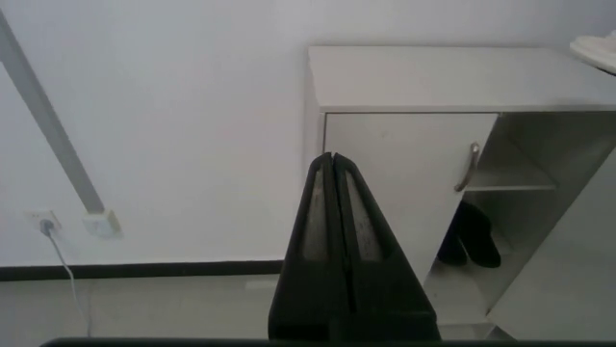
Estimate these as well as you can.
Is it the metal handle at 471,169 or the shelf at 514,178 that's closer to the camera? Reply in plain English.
The metal handle is closest.
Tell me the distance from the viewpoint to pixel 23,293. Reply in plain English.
The depth is 0.967 m.
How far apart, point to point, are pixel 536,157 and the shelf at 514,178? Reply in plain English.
It comes to 0.105 m.
